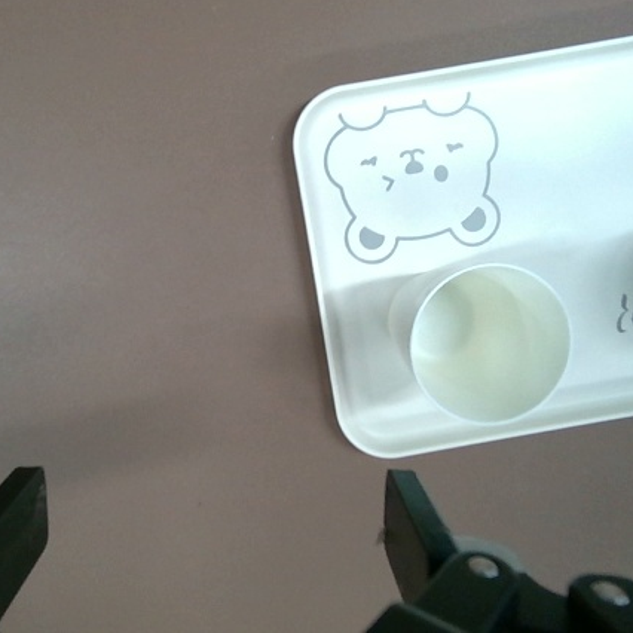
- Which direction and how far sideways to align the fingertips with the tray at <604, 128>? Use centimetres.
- 21.9 centimetres to the right or so.
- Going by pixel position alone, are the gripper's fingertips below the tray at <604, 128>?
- Yes.
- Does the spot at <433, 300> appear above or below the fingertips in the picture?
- The spot at <433, 300> appears above the fingertips in the picture.
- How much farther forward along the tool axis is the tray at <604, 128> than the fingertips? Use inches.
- 7.4 inches.
